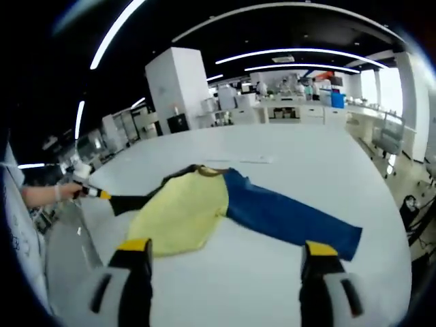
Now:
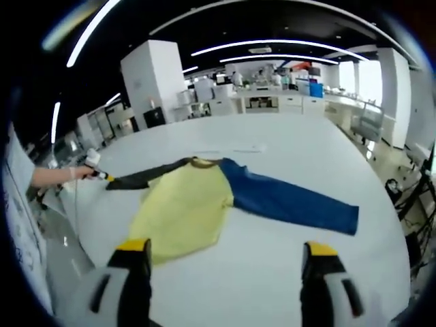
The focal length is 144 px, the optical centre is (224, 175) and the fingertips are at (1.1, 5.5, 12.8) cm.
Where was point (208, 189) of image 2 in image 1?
[208, 196]
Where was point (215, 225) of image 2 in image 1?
[205, 231]
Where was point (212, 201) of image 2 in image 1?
[208, 209]
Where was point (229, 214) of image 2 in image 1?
[220, 224]
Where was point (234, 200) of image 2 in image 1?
[227, 210]
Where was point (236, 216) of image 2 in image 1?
[228, 227]
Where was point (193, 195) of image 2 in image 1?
[191, 201]
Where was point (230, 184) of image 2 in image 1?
[228, 195]
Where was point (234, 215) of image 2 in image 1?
[225, 225]
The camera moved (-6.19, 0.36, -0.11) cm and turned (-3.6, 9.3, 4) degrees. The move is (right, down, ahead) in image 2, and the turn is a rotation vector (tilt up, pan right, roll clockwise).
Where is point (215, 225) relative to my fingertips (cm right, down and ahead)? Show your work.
Match in image 1: (205, 231)
Lens distortion: small
Corrected for the turn = (205, 231) rotated by (3.6, -9.3, -4) degrees = (185, 224)
Parallax in x = 185 - 215 = -30 px
Pixels from centre = 185 - 224 = -39 px
Depth = (focal length * move right - pixels from centre * move ahead) / parallax = (144 * (-6.19) - (-39) * (-0.11)) / (-30) = (-891.36 - 4.29) / (-30) = -895.65 / (-30) = 29.9 cm
Right of the camera ~ -2.0 cm
Down from the camera ~ 10.8 cm
Offset = (right, down, depth) - fingertips = (-2.0, 10.8, 29.9) - (1.1, 5.5, 12.8) = (-3.1, 5.3, 17.1) cm
Is that point where the fingertips would close? no
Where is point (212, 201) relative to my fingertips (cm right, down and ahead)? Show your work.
Match in image 1: (208, 209)
Lens distortion: small
Corrected for the turn = (208, 209) rotated by (3.6, -9.3, -4) degrees = (186, 202)
Parallax in x = 186 - 212 = -26 px
Pixels from centre = 186 - 224 = -38 px
Depth = (focal length * move right - pixels from centre * move ahead) / parallax = (144 * (-6.19) - (-38) * (-0.11)) / (-26) = (-891.36 - 4.18) / (-26) = -895.54 / (-26) = 34.4 cm
Right of the camera = (x - centre x) * depth / focal length = (212 - 224) * 34.4 / 144 = -2.9 cm
Down from the camera = (y - centre y) * depth / focal length = (201 - 175) * 34.4 / 144 = 6.2 cm
Offset = (right, down, depth) - fingertips = (-2.9, 6.2, 34.4) - (1.1, 5.5, 12.8) = (-4.0, 0.7, 21.6) cm
Is that point where the fingertips would close? no
